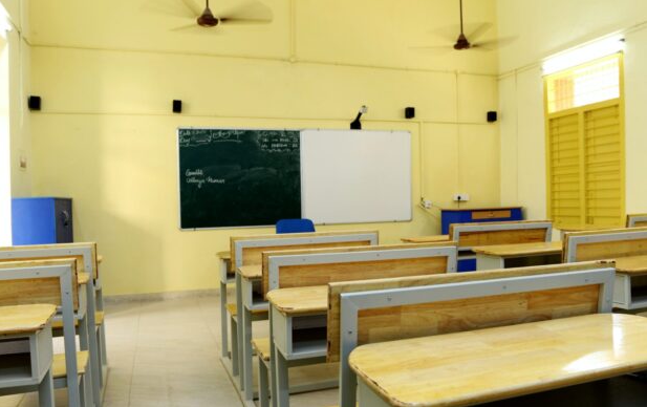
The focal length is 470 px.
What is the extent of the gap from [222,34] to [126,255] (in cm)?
291

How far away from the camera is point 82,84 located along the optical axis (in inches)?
210

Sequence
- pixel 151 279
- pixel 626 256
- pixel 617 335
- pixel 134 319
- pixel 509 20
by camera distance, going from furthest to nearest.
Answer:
pixel 509 20
pixel 151 279
pixel 134 319
pixel 626 256
pixel 617 335

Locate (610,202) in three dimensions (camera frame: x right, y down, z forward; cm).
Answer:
(331, -1, 542)

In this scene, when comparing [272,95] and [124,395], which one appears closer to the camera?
[124,395]

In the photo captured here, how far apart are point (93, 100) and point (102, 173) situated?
0.84m

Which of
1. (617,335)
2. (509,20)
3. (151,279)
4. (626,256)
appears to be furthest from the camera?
(509,20)

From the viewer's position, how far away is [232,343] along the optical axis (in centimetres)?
323

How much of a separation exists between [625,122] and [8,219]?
646 centimetres

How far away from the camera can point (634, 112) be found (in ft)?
16.7

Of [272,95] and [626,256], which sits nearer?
[626,256]

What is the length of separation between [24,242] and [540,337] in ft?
15.1

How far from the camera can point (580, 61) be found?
5.73 meters

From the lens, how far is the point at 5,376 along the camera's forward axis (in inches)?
64.9

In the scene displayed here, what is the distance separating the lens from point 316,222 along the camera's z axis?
6098 millimetres

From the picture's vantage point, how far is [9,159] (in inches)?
176

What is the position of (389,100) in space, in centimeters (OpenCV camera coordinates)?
(91, -143, 650)

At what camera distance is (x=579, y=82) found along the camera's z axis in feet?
19.4

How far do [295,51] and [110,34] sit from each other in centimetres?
219

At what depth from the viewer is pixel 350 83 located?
632cm

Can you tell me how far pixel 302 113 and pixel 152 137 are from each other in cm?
186

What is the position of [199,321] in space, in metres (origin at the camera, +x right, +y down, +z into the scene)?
(-1.21, 1.15, 4.58)

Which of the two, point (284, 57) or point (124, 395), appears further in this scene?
point (284, 57)
